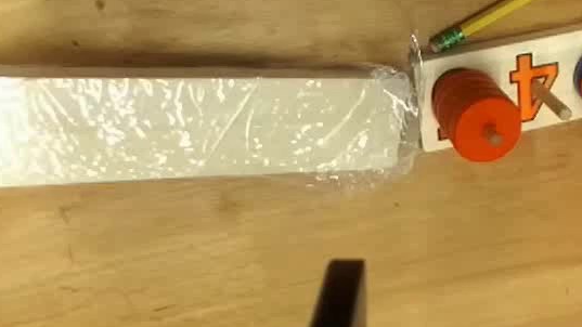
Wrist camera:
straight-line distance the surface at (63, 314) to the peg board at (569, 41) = 31.1 centimeters.
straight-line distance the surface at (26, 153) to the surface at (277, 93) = 11.3 centimeters.
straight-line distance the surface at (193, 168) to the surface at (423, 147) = 12.3 centimeters.
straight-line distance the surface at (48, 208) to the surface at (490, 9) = 24.7 centimeters.
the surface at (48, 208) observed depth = 43.0 centimeters.
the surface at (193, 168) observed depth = 39.7 centimeters.
